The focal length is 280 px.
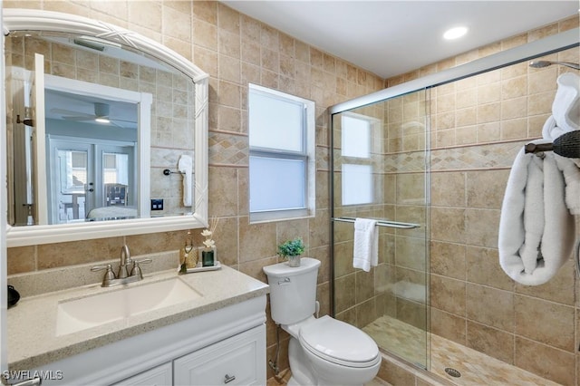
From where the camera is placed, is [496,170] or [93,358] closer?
[93,358]

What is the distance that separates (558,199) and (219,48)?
1.74 m

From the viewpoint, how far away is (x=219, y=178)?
1.69 m

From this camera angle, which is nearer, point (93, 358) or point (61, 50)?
point (93, 358)

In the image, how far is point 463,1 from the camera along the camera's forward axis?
167 cm

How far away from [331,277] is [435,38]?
201 centimetres

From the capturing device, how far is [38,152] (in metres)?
1.19

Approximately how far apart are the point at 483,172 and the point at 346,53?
1433mm

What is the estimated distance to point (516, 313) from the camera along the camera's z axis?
2021 mm

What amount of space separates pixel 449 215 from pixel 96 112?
252 cm

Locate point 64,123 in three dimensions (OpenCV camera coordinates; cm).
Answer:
(-99, -31, 123)

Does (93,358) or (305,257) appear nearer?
(93,358)

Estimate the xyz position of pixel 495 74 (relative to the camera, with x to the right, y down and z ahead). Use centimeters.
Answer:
(154, -89, 210)

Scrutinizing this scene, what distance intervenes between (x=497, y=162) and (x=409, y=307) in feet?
4.15

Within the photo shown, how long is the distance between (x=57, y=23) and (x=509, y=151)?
2744 mm

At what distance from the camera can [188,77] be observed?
5.15ft

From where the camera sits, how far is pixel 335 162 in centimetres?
234

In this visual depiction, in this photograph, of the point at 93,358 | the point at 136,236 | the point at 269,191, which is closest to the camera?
the point at 93,358

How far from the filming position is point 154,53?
1.44m

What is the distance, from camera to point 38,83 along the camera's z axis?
1.19m

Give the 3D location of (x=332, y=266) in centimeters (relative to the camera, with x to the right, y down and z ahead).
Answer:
(35, 62, 234)

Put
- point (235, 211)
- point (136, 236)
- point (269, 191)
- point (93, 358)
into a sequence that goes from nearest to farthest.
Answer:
point (93, 358) < point (136, 236) < point (235, 211) < point (269, 191)

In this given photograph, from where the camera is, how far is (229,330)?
114cm
